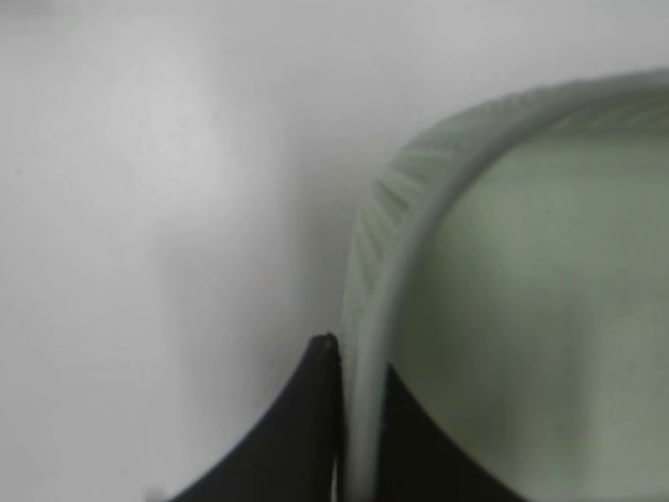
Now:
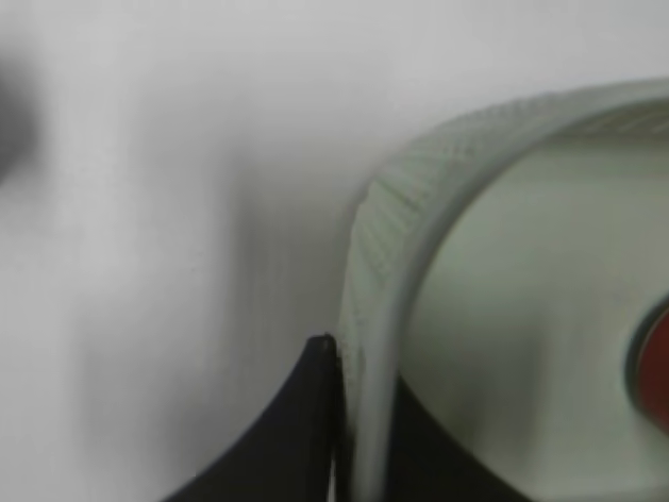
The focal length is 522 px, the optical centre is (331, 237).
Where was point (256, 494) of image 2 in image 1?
on the gripper
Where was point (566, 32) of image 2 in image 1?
out of view
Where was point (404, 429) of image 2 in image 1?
on the gripper
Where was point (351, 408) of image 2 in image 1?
on the gripper
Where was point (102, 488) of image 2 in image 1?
[143, 223]
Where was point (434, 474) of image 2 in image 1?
on the gripper
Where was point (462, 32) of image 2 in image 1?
out of view
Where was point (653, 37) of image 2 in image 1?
out of view
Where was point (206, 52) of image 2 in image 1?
out of view
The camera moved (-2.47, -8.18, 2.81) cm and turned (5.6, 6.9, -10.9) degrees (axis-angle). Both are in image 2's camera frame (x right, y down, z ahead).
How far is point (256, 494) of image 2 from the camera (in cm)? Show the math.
Same point in image 1: it moves with the camera, so can't triangulate
Depth ≈ 6.4 cm
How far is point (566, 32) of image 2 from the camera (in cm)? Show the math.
Same point in image 1: out of view, so can't triangulate
Depth ≈ 18.1 cm
